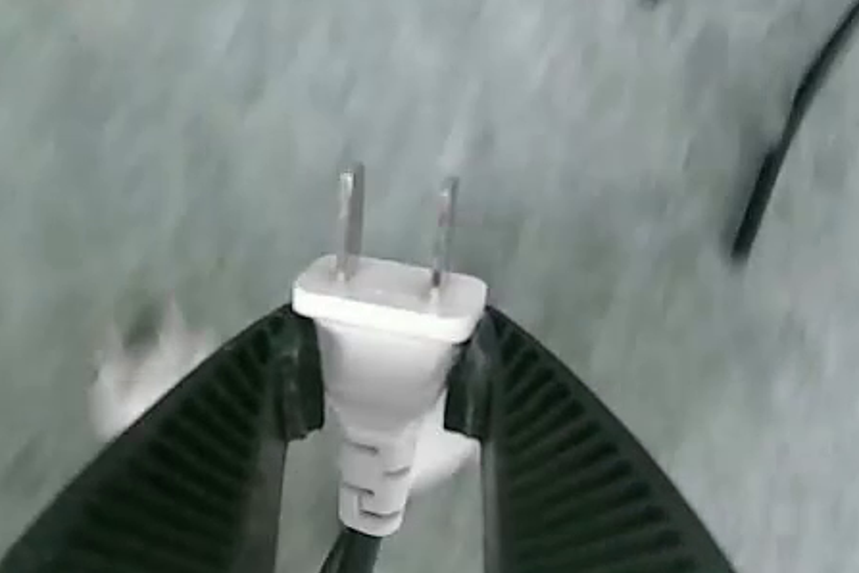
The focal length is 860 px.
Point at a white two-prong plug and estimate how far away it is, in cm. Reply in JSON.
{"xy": [392, 322], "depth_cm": 11.5}
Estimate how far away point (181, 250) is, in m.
0.18
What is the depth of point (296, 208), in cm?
18.5
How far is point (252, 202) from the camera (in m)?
0.18
